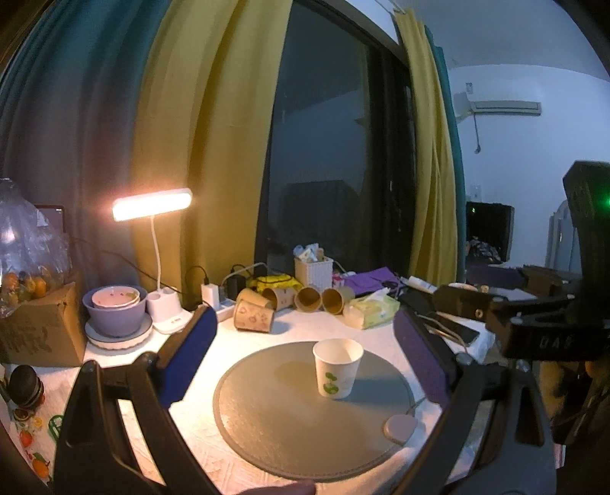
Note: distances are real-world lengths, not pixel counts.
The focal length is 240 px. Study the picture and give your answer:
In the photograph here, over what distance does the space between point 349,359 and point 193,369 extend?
302 millimetres

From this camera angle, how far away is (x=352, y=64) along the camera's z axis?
3.352 ft

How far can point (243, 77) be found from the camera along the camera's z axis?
49.0cm

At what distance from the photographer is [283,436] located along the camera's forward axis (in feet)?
0.75

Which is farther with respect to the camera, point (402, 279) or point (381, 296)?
point (402, 279)

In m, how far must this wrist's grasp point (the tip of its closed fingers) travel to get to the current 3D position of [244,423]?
0.25

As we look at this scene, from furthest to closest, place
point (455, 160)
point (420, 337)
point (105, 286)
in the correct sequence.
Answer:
point (455, 160), point (105, 286), point (420, 337)

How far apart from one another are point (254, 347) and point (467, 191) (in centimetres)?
215.8

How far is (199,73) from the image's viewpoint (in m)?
0.44

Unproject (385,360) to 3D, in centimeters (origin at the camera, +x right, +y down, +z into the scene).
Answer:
(15.9, 22.3, 39.8)

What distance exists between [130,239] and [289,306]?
458 millimetres

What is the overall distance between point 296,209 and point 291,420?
722 millimetres

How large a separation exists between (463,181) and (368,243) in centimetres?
70.9

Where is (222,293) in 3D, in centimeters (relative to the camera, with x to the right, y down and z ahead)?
(-22.3, 12.9, 60.1)

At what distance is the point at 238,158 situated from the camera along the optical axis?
0.56 metres

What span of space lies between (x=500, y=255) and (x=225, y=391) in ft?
6.31

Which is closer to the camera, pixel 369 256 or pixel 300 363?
pixel 300 363

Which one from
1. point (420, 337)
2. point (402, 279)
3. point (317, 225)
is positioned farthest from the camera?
point (317, 225)

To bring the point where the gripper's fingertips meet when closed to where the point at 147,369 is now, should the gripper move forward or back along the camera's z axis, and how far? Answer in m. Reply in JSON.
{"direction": "back", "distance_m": 0.068}

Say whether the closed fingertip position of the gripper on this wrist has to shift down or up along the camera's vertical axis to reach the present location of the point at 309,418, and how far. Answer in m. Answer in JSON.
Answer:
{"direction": "down", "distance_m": 0.207}

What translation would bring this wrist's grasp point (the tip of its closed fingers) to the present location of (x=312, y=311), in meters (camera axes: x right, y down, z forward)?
(0.025, 0.144, 0.498)

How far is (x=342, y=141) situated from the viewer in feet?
3.44

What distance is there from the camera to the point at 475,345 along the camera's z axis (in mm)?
394

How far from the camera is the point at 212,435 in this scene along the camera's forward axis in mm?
211

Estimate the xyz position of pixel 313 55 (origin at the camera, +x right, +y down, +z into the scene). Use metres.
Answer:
(0.047, -0.890, 0.816)

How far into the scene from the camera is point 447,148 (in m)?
1.09
